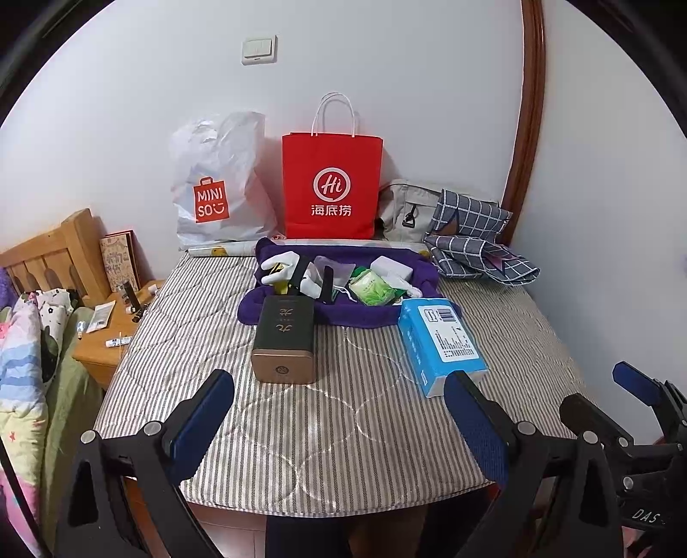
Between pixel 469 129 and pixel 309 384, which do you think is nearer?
pixel 309 384

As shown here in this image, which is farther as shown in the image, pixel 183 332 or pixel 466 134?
pixel 466 134

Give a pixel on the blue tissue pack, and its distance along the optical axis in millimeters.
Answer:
(442, 344), 349 millimeters

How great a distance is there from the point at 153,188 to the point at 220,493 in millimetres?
802

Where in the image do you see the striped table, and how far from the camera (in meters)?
[301, 429], 0.304 meters

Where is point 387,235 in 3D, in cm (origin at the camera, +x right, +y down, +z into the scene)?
(13.1, -17.4, 70.5)

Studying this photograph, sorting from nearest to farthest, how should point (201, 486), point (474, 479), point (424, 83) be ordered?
point (201, 486), point (474, 479), point (424, 83)

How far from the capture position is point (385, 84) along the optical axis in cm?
51.2

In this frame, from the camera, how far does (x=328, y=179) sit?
0.564 m

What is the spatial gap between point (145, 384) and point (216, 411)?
1.148 ft

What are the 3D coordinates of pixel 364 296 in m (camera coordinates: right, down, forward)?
(0.045, -0.004, 0.473)

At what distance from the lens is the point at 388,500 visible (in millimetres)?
236

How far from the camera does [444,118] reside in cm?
57.6

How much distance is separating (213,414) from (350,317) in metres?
0.358

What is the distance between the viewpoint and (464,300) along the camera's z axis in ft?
1.739

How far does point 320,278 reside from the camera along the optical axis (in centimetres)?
48.9

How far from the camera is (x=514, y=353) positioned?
0.418m

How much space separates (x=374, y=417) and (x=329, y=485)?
0.111 meters

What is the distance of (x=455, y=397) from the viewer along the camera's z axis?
0.326ft
